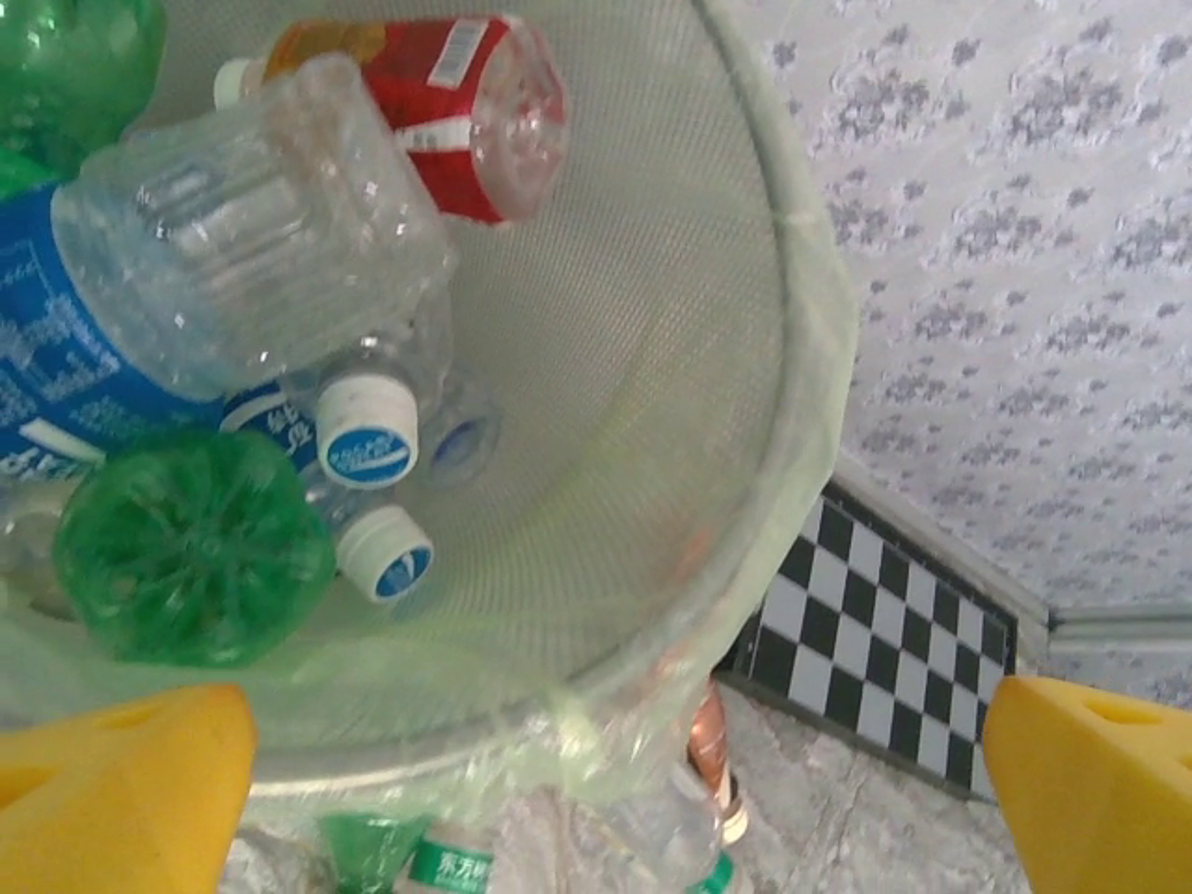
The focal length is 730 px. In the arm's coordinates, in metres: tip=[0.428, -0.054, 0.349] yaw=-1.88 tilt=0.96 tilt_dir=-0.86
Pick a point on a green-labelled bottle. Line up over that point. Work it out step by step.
Green-labelled bottle: at (447, 861)
Where the gripper would land: (456, 713)
Offset right in the picture ~ 0.114 m
Offset up in the picture ~ -0.076 m
Picture right, in the arm's axes = (cos(yaw), sin(yaw)) = (cos(-1.88), sin(-1.88)) = (-0.304, -0.953)
Picture up, in the arm's axes = (-sin(yaw), cos(yaw)) = (0.953, -0.304)
Move = offset right * picture right + offset up * picture up = 0.114 * (-0.304, -0.953) + (-0.076) * (0.953, -0.304) = (-0.107, -0.086) m
Target = tip + move = (0.428, -0.054) + (-0.107, -0.086) = (0.321, -0.140) m
Length of the move = sqrt((-0.107)**2 + (-0.086)**2) = 0.137 m
Lined up before the move (within 0.02 m)? 0.137 >= 0.02, so no
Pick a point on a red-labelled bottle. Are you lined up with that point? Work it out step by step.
Red-labelled bottle: at (438, 103)
Where the gripper would land: (456, 713)
Offset right in the picture ~ 0.001 m
Offset up in the picture ~ 0.169 m
Picture right, in the arm's axes = (cos(yaw), sin(yaw)) = (cos(-1.88), sin(-1.88)) = (-0.304, -0.953)
Picture up, in the arm's axes = (-sin(yaw), cos(yaw)) = (0.953, -0.304)
Move = offset right * picture right + offset up * picture up = 0.001 * (-0.304, -0.953) + 0.169 * (0.953, -0.304) = (0.161, -0.052) m
Target = tip + move = (0.428, -0.054) + (0.161, -0.052) = (0.589, -0.106) m
Length of the move = sqrt(0.161**2 + (-0.052)**2) = 0.169 m
Lined up (within 0.02 m)? 0.169 >= 0.02, so no
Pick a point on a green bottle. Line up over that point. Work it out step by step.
Green bottle: at (192, 546)
Where the gripper would land: (456, 713)
Offset right in the picture ~ -0.038 m
Offset up in the picture ~ 0.035 m
Picture right, in the arm's axes = (cos(yaw), sin(yaw)) = (cos(-1.88), sin(-1.88)) = (-0.304, -0.953)
Picture up, in the arm's axes = (-sin(yaw), cos(yaw)) = (0.953, -0.304)
Move = offset right * picture right + offset up * picture up = -0.038 * (-0.304, -0.953) + 0.035 * (0.953, -0.304) = (0.045, 0.026) m
Target = tip + move = (0.428, -0.054) + (0.045, 0.026) = (0.473, -0.028) m
Length of the move = sqrt(0.045**2 + 0.026**2) = 0.052 m
Lined up before the move (within 0.02 m)? 0.052 >= 0.02, so no
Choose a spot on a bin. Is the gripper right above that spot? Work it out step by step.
Bin: at (805, 354)
Where the gripper would land: (456, 713)
Offset right in the picture ~ 0.093 m
Offset up in the picture ~ 0.092 m
Picture right, in the arm's axes = (cos(yaw), sin(yaw)) = (cos(-1.88), sin(-1.88)) = (-0.304, -0.953)
Picture up, in the arm's axes = (-sin(yaw), cos(yaw)) = (0.953, -0.304)
Move = offset right * picture right + offset up * picture up = 0.093 * (-0.304, -0.953) + 0.092 * (0.953, -0.304) = (0.059, -0.117) m
Target = tip + move = (0.428, -0.054) + (0.059, -0.117) = (0.487, -0.171) m
Length of the move = sqrt(0.059**2 + (-0.117)**2) = 0.131 m
Lined up (within 0.02 m)? 0.131 >= 0.02, so no
